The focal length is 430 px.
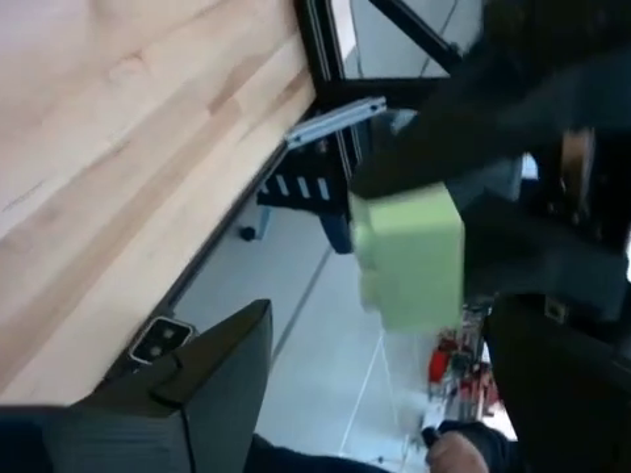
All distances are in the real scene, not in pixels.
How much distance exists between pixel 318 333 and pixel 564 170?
8.824 feet

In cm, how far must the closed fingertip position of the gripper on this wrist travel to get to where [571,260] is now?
6.5

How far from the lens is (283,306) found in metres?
2.334

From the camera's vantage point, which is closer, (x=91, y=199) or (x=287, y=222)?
(x=91, y=199)

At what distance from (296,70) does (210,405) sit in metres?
0.568

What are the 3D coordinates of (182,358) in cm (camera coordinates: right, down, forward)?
(-2.3, 2.1, 7.4)

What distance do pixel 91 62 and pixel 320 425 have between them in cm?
297.1

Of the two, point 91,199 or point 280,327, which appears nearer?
point 91,199

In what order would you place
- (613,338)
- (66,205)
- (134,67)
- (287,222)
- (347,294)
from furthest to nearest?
1. (347,294)
2. (287,222)
3. (134,67)
4. (66,205)
5. (613,338)

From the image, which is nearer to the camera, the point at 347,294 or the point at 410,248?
the point at 410,248

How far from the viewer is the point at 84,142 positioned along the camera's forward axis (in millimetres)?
322

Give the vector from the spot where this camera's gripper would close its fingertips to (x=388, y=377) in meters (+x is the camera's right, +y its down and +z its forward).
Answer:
(0.698, 1.359, 3.995)

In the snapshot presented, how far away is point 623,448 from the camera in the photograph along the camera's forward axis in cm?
5.8

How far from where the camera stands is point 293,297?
2.431 metres

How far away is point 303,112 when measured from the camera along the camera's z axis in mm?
607

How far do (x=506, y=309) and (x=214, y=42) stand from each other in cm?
42.2

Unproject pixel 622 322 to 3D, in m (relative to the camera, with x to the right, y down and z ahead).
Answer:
(0.108, 0.030, 0.142)

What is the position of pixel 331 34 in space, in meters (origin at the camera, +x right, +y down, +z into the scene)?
(0.024, -0.289, 0.610)

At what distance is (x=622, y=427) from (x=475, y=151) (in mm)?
64

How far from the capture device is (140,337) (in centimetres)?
37.9

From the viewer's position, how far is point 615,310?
0.430 feet

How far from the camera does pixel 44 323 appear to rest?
1.021ft

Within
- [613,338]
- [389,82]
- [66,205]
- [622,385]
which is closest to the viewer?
[622,385]

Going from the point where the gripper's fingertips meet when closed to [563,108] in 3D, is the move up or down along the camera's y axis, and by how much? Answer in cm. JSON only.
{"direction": "up", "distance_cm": 5.2}

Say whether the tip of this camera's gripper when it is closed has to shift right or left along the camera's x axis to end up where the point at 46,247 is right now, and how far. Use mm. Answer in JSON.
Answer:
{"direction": "left", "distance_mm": 204}

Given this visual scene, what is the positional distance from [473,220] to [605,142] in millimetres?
48

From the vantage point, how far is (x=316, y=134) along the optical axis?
0.591m
